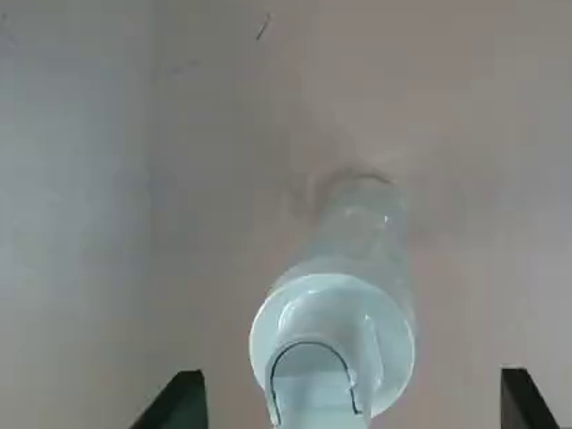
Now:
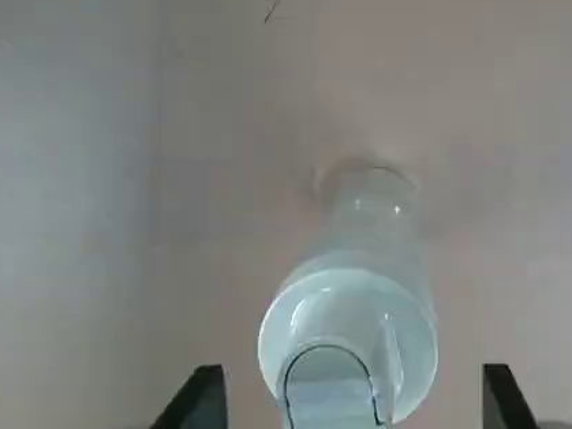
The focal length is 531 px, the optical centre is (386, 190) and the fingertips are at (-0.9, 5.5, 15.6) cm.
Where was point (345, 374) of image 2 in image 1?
[326, 367]
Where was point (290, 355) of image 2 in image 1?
[276, 351]
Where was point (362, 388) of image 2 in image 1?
[341, 380]
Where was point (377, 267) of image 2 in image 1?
[359, 271]
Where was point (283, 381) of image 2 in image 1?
[269, 375]
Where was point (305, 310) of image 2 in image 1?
[291, 311]
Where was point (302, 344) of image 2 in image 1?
[286, 341]
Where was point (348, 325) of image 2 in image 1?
[329, 324]
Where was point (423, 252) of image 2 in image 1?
[413, 257]
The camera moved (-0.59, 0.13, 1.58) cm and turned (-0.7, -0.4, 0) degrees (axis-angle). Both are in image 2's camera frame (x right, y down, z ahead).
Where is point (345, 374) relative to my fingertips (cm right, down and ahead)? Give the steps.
In image 1: (326, 367)
Lens distortion: small
Corrected for the turn = (326, 367) rotated by (0.7, 0.4, 0) degrees = (330, 360)
Shift in x = 330 − 345 = -15 px
Pixels from centre = 330 − 386 = -56 px
Depth = (focal length × move right − pixels from centre × move ahead) / shift = (531 × (-0.59) − (-56) × 1.58) / (-15) = (-313.29 − (-88.48)) / (-15) = -224.81 / (-15) = 15.0 cm
Right of the camera = (x − centre x) × depth / focal length = (345 − 386) × 15.0 / 531 = -1.2 cm
Down from the camera = (y − centre y) × depth / focal length = (374 − 190) × 15.0 / 531 = 5.2 cm
Offset = (right, down, depth) − fingertips = (-1.2, 5.2, 15.0) − (-0.9, 5.5, 15.6) = (-0.3, -0.3, -0.6) cm
Would the fingertips close on that exact spot? yes
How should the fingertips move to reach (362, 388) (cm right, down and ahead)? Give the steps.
In image 1: (341, 380)
Lens distortion: small
Corrected for the turn = (341, 380) rotated by (0.7, 0.4, 0) degrees = (345, 373)
Shift in x = 345 − 362 = -17 px
Pixels from centre = 345 − 386 = -41 px
Depth = (focal length × move right − pixels from centre × move ahead) / shift = (531 × (-0.59) − (-41) × 1.58) / (-17) = (-313.29 − (-64.78)) / (-17) = -248.51 / (-17) = 14.6 cm
Right of the camera = (x − centre x) × depth / focal length = (362 − 386) × 14.6 / 531 = -0.7 cm
Down from the camera = (y − centre y) × depth / focal length = (388 − 190) × 14.6 / 531 = 5.4 cm
Offset = (right, down, depth) − fingertips = (-0.7, 5.4, 14.6) − (-0.9, 5.5, 15.6) = (0.2, -0.1, -1.0) cm
Would the fingertips close on that exact spot? yes
